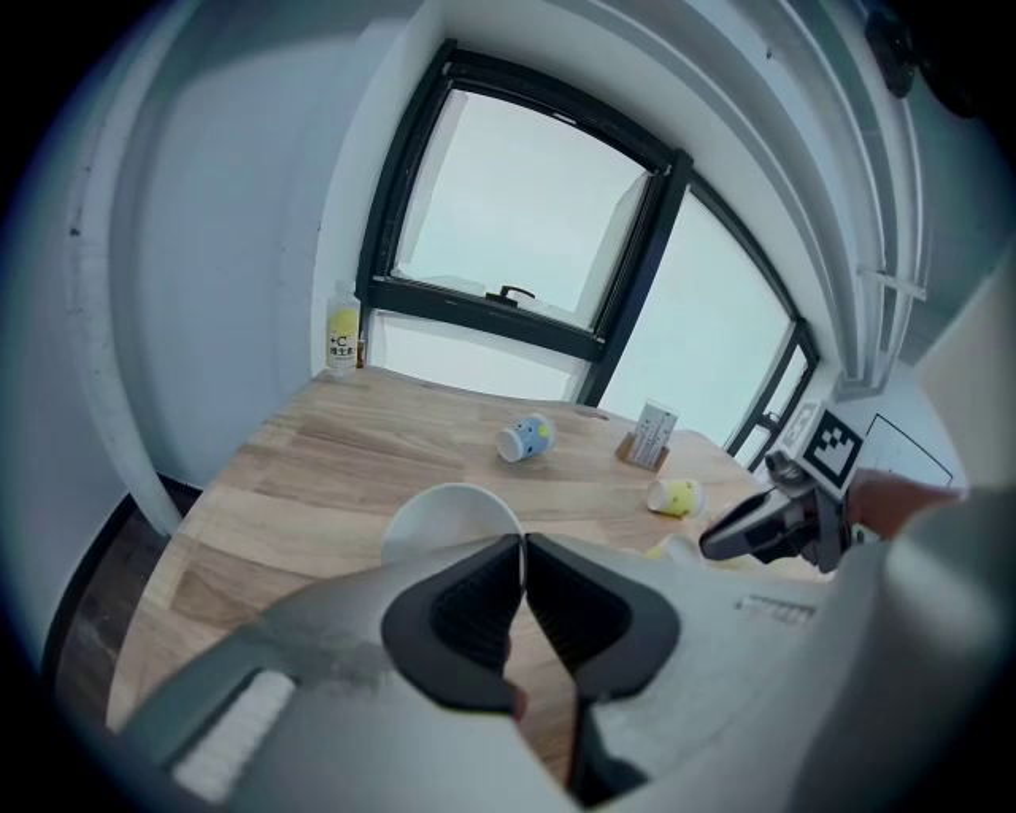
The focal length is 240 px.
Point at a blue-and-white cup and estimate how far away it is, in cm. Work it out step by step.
Position in the image: (531, 435)
Edges: (498, 452), (552, 425)
Size in pixels = sqrt((552 - 498)^2 + (452 - 425)^2) = 60 px
Real size ≈ 10.1 cm
Distance from the camera = focal length * real size / size in pixels = 240 * 10.1 / 60 = 40.4 cm
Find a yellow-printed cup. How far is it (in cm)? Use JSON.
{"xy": [678, 497], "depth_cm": 34.2}
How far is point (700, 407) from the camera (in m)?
1.28
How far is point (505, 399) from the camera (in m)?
0.60
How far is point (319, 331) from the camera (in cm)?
45.0
